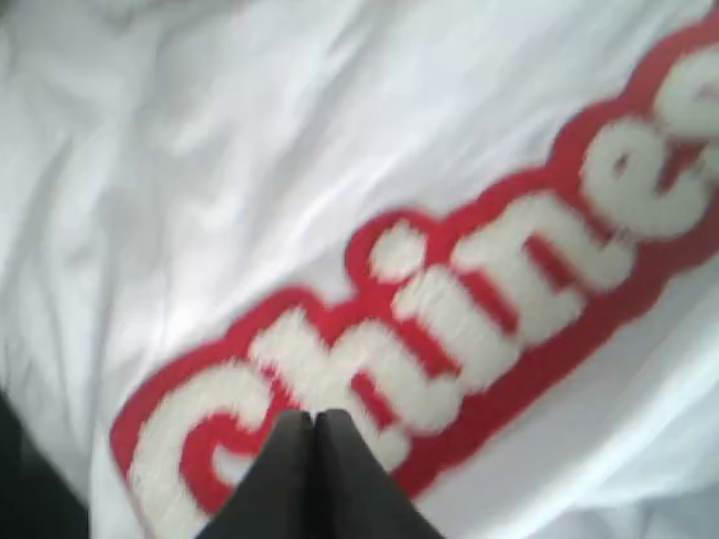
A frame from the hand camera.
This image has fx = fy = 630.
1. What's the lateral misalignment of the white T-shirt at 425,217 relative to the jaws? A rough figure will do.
right 4cm
